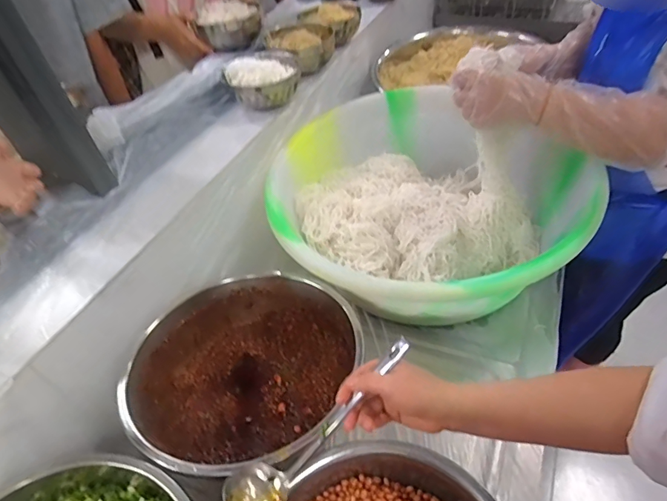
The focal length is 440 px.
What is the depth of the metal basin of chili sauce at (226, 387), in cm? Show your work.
Edges: (129, 364), (360, 364)
Physical size ≈ 36.3 cm
Size in pixels = 360 − 129 = 231 px
Depth = focal length × physical size / size in pixels = 440 × 36.3 / 231 = 69.1 cm
